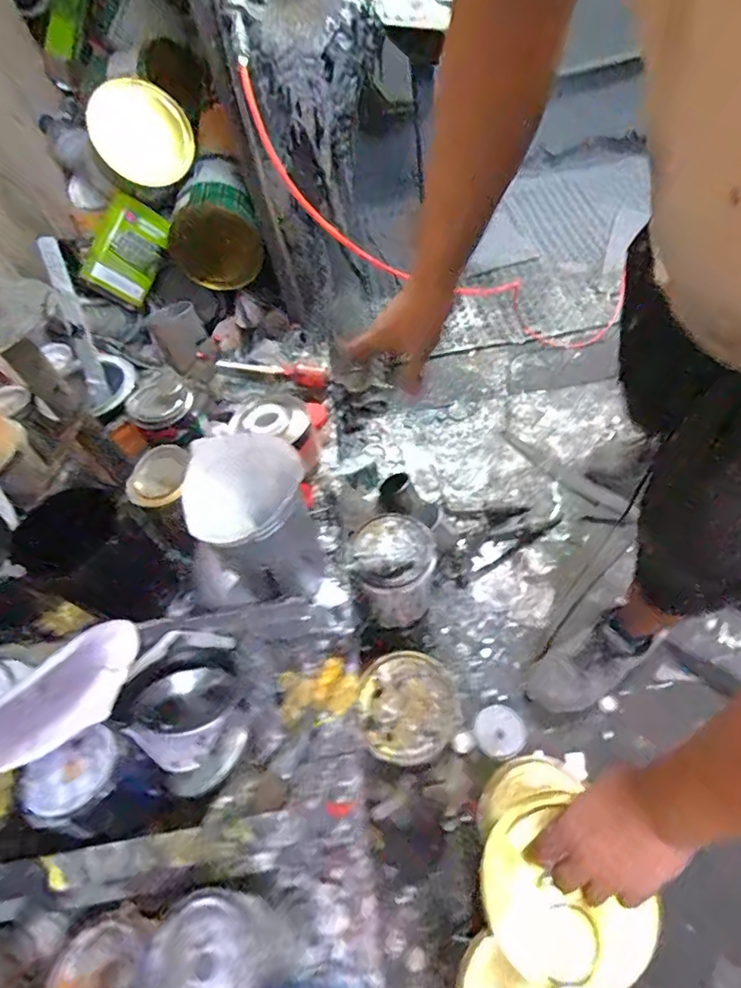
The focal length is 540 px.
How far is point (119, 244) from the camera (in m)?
0.983
